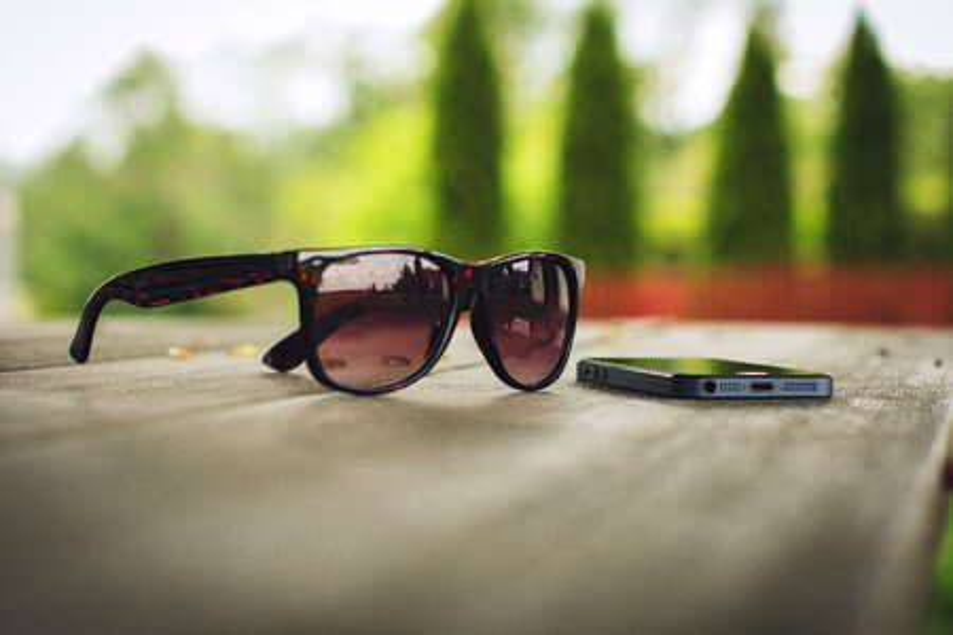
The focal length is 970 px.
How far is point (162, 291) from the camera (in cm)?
35.3
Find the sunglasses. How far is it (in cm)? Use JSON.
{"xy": [384, 312], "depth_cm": 37.7}
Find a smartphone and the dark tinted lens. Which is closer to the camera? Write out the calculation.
Smartphone: pixel (704, 377), depth ≈ 33.7 cm
Dark tinted lens: pixel (380, 318), depth ≈ 37.5 cm
Compare the depths: 33.7 < 37.5
Closer: smartphone
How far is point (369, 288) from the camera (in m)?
0.372
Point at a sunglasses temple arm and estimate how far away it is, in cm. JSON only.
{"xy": [178, 286], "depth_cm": 35.3}
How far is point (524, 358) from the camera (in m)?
0.383
